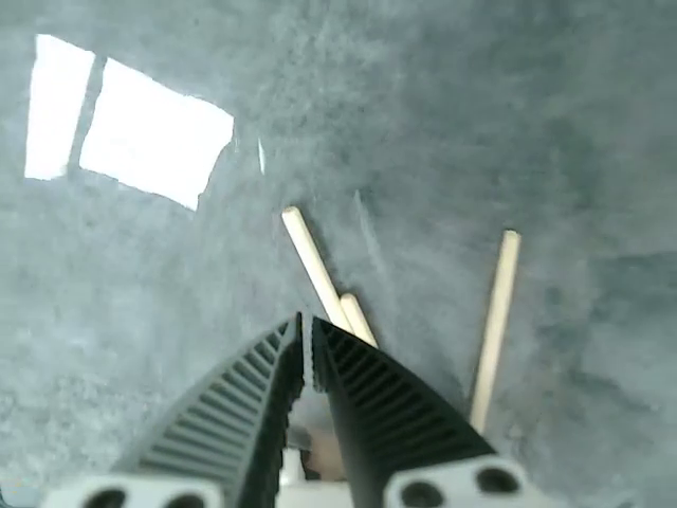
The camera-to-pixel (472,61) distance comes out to 5.1 inches.
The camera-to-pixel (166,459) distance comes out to 3.2 inches.
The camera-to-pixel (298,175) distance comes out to 5.7 inches.
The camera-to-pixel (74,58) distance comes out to 5.0 inches.
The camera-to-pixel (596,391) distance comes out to 7.5 inches.
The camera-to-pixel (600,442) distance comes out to 8.1 inches.
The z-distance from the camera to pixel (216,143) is 5.5 inches.
